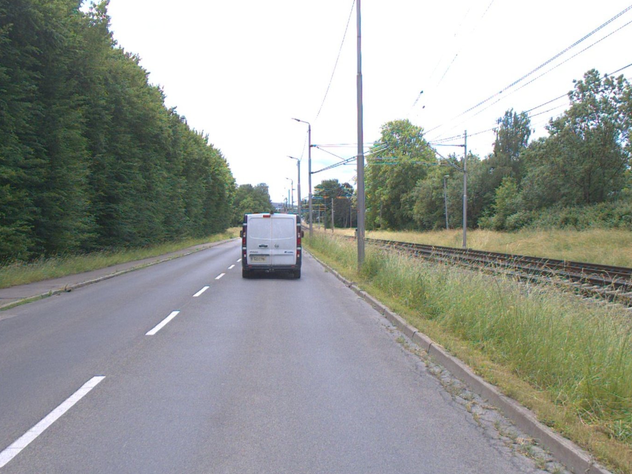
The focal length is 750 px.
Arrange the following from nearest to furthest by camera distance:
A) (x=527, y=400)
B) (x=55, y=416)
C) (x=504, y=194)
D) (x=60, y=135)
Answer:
(x=55, y=416), (x=527, y=400), (x=60, y=135), (x=504, y=194)

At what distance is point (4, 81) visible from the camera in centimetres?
2441

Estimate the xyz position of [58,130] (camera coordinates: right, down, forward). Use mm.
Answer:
(-10612, -4180, 30553)

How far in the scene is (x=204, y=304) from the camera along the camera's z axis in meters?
14.3

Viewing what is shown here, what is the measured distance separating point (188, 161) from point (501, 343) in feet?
226

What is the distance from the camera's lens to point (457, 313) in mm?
10976

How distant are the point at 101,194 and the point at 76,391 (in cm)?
3399

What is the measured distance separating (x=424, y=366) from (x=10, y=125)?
65.6 feet

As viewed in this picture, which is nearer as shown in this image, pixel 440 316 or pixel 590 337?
pixel 590 337

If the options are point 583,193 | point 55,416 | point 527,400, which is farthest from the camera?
point 583,193

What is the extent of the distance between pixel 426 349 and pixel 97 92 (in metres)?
29.8

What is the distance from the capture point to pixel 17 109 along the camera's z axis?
2495 centimetres

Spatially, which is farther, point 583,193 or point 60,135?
point 583,193

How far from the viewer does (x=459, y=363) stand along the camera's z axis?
8429mm

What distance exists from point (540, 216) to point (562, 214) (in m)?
5.35

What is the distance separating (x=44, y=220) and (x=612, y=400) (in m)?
26.7

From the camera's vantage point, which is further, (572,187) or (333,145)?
(572,187)

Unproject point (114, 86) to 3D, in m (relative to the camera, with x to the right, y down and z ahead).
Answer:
(-10.39, -7.40, 38.29)

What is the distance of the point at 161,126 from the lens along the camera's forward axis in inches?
2137

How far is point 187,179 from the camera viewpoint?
73108 mm

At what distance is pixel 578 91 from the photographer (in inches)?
2767

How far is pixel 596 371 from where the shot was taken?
6.45 m

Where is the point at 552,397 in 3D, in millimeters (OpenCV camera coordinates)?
(2066, 1336, 6624)
